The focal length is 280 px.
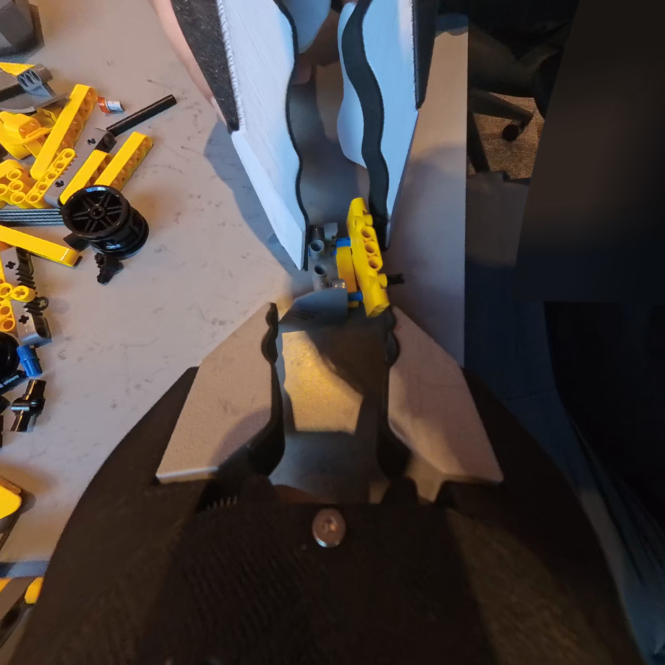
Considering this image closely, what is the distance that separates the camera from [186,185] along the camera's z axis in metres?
0.171

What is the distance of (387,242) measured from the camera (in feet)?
0.514

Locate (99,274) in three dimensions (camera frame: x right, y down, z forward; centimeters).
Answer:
(-12.8, -3.2, 15.4)

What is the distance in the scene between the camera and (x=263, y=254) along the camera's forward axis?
0.163 meters

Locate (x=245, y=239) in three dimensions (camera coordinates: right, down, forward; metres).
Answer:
(-0.051, -0.055, 0.164)

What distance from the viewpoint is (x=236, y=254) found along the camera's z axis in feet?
0.531

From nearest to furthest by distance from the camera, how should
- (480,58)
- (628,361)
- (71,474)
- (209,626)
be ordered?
(209,626), (71,474), (628,361), (480,58)

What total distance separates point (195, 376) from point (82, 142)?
0.188 m

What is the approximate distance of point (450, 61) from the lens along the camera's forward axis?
20.8 cm

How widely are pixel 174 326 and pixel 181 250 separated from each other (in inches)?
1.77

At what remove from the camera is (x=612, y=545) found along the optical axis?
0.226m

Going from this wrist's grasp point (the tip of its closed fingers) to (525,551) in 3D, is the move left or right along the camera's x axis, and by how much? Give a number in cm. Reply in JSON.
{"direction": "right", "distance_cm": 3.5}

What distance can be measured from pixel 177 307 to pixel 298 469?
106mm

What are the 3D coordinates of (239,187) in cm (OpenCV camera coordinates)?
(-5.8, -9.0, 17.2)

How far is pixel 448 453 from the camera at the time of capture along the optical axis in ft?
0.216

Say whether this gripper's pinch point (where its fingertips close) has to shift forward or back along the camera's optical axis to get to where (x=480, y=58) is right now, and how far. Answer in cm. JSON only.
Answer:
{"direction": "forward", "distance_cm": 40.3}

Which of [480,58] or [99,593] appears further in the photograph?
[480,58]

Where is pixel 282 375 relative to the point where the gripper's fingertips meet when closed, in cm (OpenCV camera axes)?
(-2.6, 3.8, -0.6)

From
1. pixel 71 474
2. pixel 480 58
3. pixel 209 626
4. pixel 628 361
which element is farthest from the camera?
pixel 480 58

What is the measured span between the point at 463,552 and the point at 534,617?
11 millimetres

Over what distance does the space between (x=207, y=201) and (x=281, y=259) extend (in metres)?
0.059

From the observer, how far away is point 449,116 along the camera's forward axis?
195 millimetres

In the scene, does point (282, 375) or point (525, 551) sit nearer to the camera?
point (525, 551)

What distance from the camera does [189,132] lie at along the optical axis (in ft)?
0.590

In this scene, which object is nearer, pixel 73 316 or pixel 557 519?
pixel 557 519

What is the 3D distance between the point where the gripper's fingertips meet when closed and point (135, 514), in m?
0.116

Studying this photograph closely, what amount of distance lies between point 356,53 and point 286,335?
0.409ft
